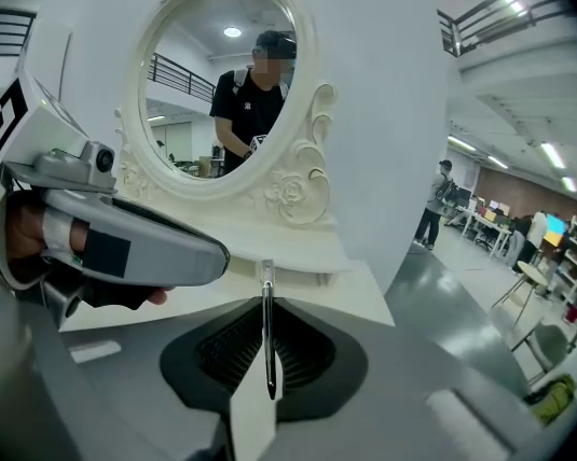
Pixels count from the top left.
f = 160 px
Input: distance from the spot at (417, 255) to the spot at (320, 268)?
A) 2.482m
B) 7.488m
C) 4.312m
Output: A)
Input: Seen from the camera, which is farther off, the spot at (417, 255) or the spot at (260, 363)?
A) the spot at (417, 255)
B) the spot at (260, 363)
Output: A)
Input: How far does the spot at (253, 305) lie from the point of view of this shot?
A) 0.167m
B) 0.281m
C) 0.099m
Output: C)
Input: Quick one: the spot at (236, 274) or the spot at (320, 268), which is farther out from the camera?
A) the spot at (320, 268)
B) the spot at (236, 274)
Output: B)
